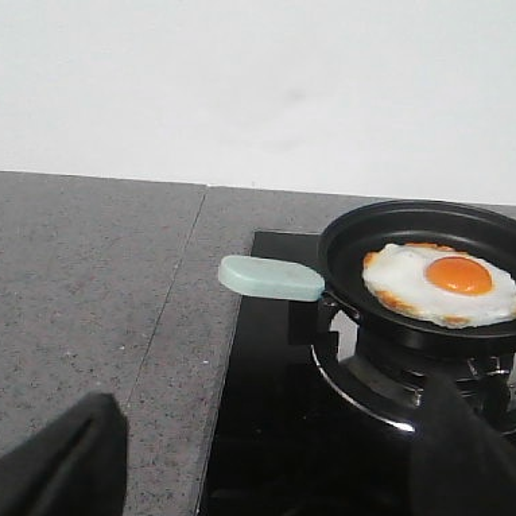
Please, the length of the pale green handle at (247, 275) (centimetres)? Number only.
6.2
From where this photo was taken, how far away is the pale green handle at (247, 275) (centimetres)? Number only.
34.7
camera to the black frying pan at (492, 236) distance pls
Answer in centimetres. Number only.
47.9
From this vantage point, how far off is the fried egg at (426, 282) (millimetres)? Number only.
429
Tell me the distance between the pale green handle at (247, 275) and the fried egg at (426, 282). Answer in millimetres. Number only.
138
